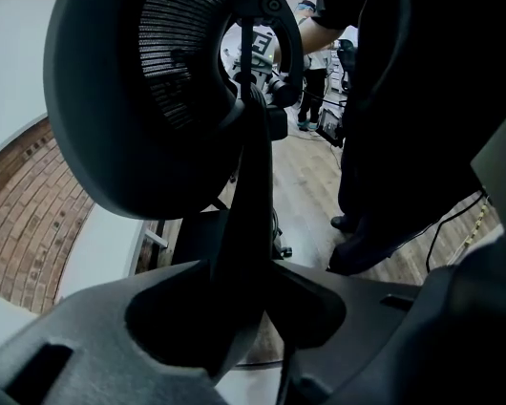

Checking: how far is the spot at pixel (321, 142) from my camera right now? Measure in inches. approximately 64.9 inches
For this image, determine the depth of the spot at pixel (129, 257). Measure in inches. approximately 15.5 inches
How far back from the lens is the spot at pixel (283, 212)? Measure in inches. approximately 48.3 inches
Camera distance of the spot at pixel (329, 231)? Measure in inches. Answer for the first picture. approximately 41.4 inches
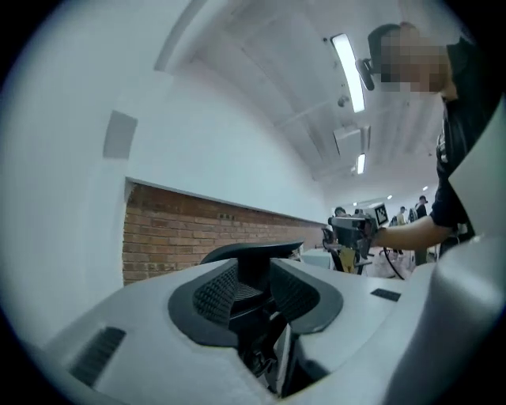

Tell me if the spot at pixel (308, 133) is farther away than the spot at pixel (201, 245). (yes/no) yes
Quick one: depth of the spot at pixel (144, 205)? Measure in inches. approximately 24.3 inches
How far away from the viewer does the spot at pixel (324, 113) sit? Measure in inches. approximately 75.1 inches
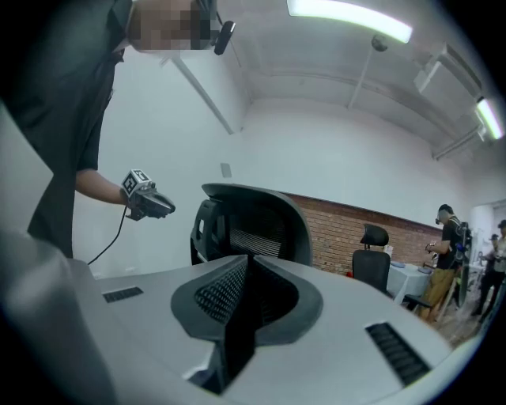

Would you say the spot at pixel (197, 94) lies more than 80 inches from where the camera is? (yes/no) no
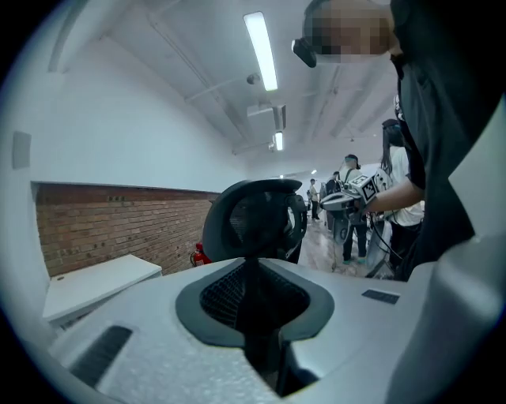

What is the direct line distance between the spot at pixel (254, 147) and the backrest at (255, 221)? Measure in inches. approximately 149.2 inches
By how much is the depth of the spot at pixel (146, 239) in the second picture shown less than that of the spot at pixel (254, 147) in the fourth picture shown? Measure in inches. 120.3 inches
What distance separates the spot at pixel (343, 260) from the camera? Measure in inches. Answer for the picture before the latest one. approximately 51.7 inches
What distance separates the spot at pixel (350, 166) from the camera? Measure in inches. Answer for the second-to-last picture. approximately 53.8 inches
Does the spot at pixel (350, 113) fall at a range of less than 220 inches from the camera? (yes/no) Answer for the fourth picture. yes
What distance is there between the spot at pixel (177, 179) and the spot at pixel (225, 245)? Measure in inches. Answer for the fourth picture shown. approximately 68.8 inches
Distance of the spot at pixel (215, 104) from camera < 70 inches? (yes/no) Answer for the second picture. yes
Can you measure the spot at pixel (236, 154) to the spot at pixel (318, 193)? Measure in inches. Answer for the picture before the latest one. approximately 53.0 inches
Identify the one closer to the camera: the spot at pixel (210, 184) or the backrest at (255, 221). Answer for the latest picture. the backrest at (255, 221)
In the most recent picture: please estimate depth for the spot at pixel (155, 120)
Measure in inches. approximately 45.0 inches
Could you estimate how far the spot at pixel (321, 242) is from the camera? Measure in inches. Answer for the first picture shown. approximately 40.0 inches
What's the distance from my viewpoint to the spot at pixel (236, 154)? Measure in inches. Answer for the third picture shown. approximately 72.6 inches
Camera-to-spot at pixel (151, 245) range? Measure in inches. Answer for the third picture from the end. approximately 23.6 inches
